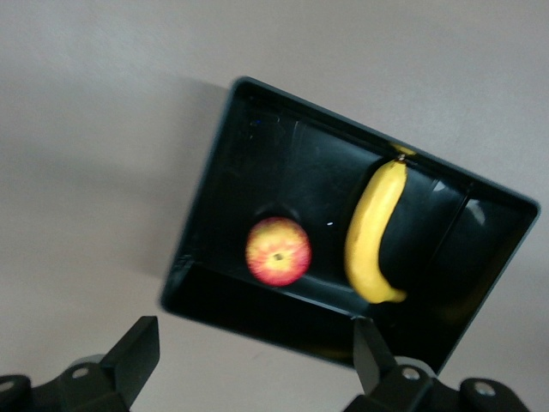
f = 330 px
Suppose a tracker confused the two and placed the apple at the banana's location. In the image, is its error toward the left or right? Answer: Right.
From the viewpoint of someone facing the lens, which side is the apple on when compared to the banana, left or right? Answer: Right.
